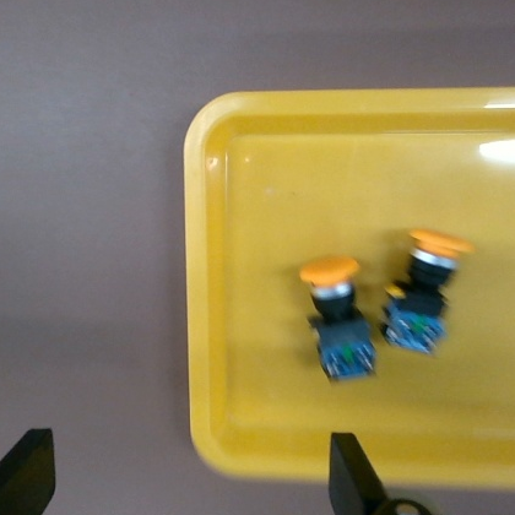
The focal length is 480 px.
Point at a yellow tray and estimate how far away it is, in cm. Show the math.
Location: (299, 177)
Edge pixels: (400, 90), (400, 482)
Size in pixels = 482 - 90 = 392 px
Real size ≈ 26.8 cm
Distance = focal length × real size / size in pixels = 480 × 26.8 / 392 = 32.8 cm
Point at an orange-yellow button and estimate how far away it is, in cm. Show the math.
Location: (329, 271)
Edge pixels: (301, 271), (357, 271)
Size in pixels = 357 - 301 = 56 px
Real size ≈ 3.7 cm
Distance = focal length × real size / size in pixels = 480 × 3.7 / 56 = 31.7 cm
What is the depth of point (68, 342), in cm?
36.7
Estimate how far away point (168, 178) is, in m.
0.336
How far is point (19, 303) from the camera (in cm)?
36.4
